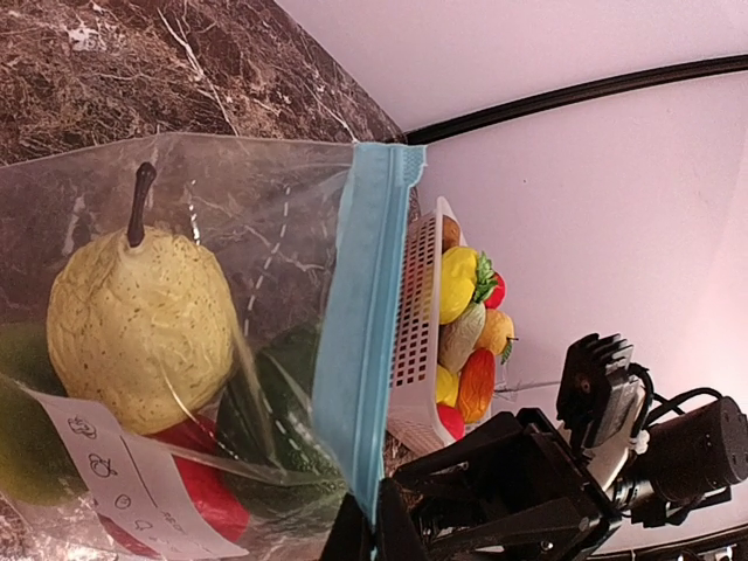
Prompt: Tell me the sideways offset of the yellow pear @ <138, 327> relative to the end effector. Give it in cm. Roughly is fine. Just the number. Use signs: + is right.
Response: -9

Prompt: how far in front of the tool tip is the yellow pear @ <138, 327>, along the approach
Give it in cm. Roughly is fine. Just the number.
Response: 6

